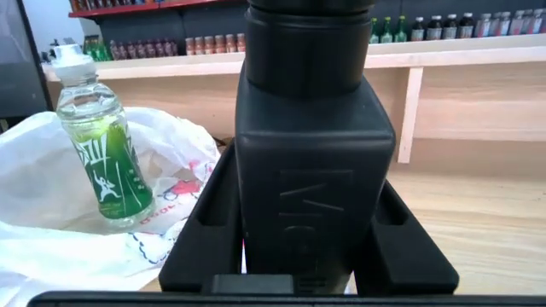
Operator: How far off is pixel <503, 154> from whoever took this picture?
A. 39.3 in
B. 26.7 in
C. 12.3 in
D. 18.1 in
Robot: D
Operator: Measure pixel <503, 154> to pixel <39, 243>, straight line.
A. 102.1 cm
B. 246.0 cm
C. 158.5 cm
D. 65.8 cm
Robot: D
